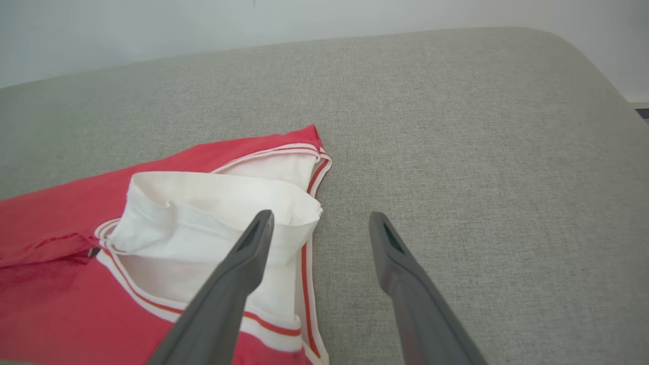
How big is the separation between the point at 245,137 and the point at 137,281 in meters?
0.138

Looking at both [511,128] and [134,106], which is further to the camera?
[134,106]

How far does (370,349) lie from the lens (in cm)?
14.5

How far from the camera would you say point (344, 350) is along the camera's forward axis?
146 millimetres

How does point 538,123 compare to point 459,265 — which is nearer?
point 459,265

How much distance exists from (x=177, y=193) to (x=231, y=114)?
12.5cm

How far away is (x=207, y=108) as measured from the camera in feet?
0.869

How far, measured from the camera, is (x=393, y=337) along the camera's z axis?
0.483 feet

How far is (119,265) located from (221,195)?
7.8cm

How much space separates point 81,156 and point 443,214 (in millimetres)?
344

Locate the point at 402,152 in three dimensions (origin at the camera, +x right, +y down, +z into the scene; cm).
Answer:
(6.8, -2.4, 21.2)

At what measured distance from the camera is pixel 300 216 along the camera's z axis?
0.156m

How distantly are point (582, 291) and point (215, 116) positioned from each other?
0.326 meters

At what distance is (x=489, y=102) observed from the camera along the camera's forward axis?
0.242m

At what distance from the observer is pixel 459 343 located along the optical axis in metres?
0.056

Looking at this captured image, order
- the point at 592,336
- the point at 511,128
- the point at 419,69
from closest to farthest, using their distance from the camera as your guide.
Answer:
1. the point at 592,336
2. the point at 511,128
3. the point at 419,69

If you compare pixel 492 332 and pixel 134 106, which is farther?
pixel 134 106

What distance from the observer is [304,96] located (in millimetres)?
262

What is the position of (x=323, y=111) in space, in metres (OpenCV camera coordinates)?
(0.000, -0.069, 0.246)

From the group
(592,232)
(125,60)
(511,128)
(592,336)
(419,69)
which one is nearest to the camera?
(592,336)

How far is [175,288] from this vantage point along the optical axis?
5.98 inches

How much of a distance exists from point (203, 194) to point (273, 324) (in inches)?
3.44

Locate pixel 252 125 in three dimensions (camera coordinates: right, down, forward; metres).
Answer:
(-0.068, -0.054, 0.243)
